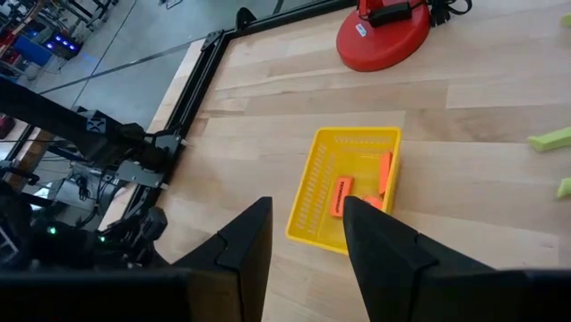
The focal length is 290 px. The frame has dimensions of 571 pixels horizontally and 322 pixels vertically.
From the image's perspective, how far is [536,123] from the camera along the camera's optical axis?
1.024 ft

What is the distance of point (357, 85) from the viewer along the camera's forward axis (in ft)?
1.539

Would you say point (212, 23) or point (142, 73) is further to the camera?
point (142, 73)

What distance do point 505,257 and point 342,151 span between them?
0.707 feet

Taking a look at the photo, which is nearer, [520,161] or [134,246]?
[520,161]

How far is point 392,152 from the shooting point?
0.367 m

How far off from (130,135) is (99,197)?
2.028m

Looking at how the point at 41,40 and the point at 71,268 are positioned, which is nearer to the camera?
the point at 71,268

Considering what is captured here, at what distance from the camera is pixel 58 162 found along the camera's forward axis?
2.956 m

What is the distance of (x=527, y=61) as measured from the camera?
0.343m

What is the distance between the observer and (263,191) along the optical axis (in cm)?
48.1

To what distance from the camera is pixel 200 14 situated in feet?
10.841

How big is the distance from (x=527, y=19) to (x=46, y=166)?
3.979 m

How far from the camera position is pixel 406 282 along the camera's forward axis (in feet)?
0.210

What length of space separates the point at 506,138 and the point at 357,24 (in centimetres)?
29.3

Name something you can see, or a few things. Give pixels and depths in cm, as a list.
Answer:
- yellow tray [357, 183]: 39.5 cm

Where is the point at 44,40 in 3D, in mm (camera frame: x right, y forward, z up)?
(-4419, 5263, 2201)

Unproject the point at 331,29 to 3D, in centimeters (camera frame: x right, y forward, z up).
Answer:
(8.9, 56.3, 25.6)
